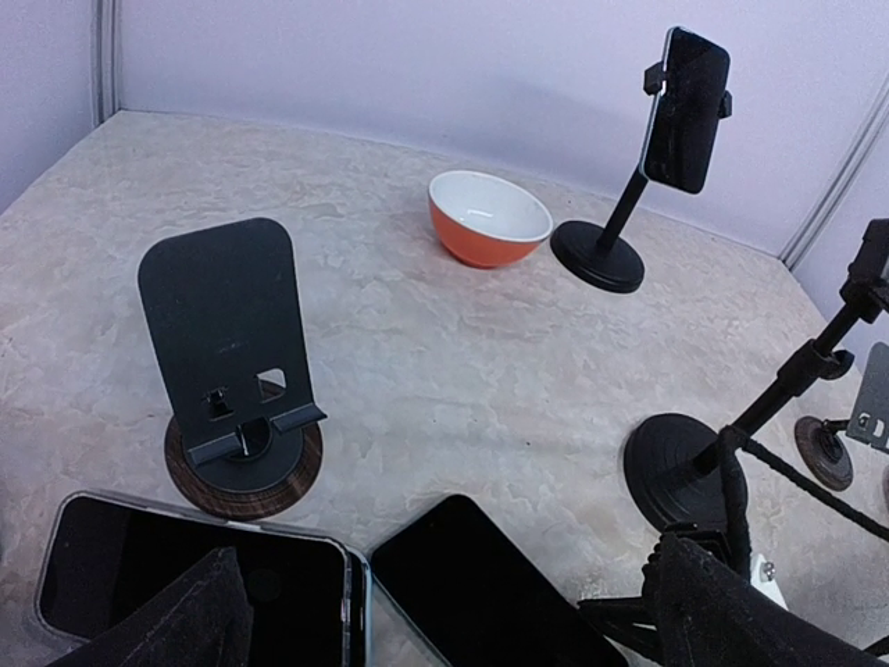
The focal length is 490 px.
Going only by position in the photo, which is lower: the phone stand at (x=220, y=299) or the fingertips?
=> The fingertips are lower in the photo.
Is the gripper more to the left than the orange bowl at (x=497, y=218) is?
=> yes
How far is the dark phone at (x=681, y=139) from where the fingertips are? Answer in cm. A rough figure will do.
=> 41 cm in a straight line.
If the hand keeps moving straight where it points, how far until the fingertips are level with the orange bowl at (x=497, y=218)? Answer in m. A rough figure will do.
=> Around 0.41 m to go.
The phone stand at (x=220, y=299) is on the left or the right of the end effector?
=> Left.
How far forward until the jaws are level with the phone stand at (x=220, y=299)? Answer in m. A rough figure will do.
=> 0.11 m or so.
